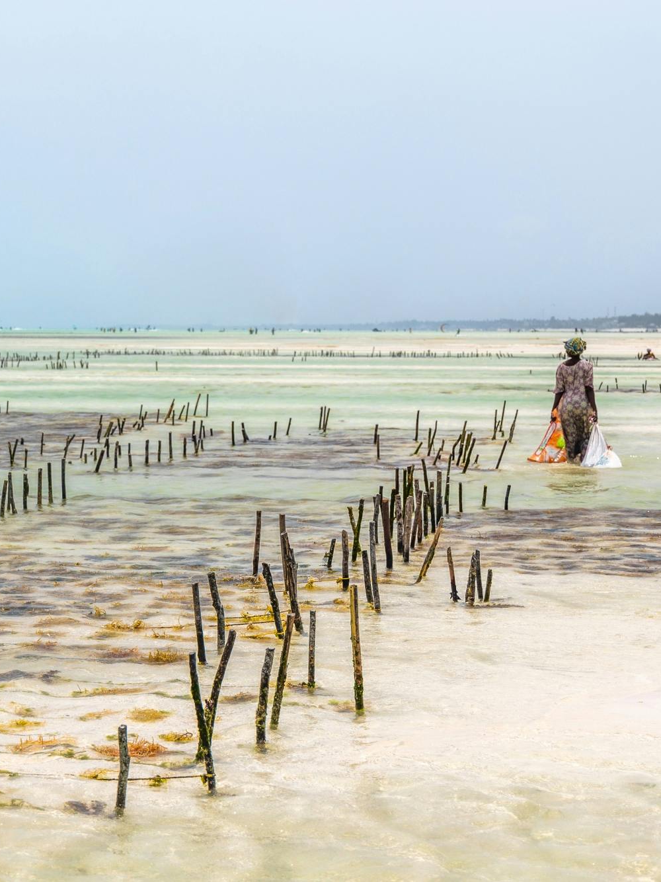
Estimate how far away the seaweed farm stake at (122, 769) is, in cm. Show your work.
Endpoints: (124, 724), (121, 814)
True span: about 37.4 cm
Apparent span = sqrt((124 - 121)^2 + (814 - 724)^2) = 90 px
Focal length: about 1280 px
Depth = focal length * true span / apparent span = 1280 * 37.4 / 90 = 531.9 cm
